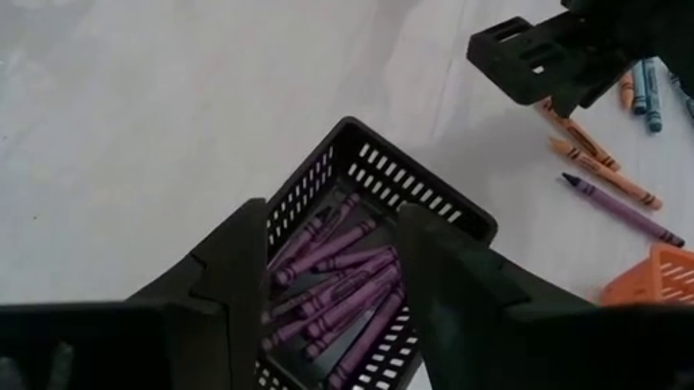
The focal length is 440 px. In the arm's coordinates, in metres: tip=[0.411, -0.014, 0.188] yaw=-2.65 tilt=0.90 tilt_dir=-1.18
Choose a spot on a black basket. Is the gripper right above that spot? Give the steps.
Black basket: at (356, 161)
Going straight down, the gripper lands at: (268, 331)
Offset right in the picture ≈ 0.054 m
Offset up in the picture ≈ 0.105 m
Picture right, in the arm's axes = (cos(yaw), sin(yaw)) = (cos(-2.65), sin(-2.65)) = (-0.882, -0.472)
Picture up, in the arm's axes = (-sin(yaw), cos(yaw)) = (0.472, -0.882)
Move = offset right × picture right + offset up × picture up = 0.054 × (-0.882, -0.472) + 0.105 × (0.472, -0.882) = (0.002, -0.118) m
New position = tip + move = (0.411, -0.014) + (0.002, -0.118) = (0.413, -0.132) m
Length of the move = √(0.002² + (-0.118)²) = 0.118 m
Lined up (within 0.02 m)? 0.118 ≥ 0.02, so no
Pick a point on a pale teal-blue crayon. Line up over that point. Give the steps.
Pale teal-blue crayon: at (654, 100)
Going straight down, the gripper lands at: (268, 331)
Offset right in the picture ≈ 0.325 m
Offset up in the picture ≈ 0.187 m
Picture right, in the arm's axes = (cos(yaw), sin(yaw)) = (cos(-2.65), sin(-2.65)) = (-0.882, -0.472)
Picture up, in the arm's axes = (-sin(yaw), cos(yaw)) = (0.472, -0.882)
Move = offset right × picture right + offset up × picture up = 0.325 × (-0.882, -0.472) + 0.187 × (0.472, -0.882) = (-0.198, -0.318) m
New position = tip + move = (0.411, -0.014) + (-0.198, -0.318) = (0.213, -0.332) m
Length of the move = √((-0.198)² + (-0.318)²) = 0.375 m
Lined up before the move (within 0.02 m)? 0.375 ≥ 0.02, so no
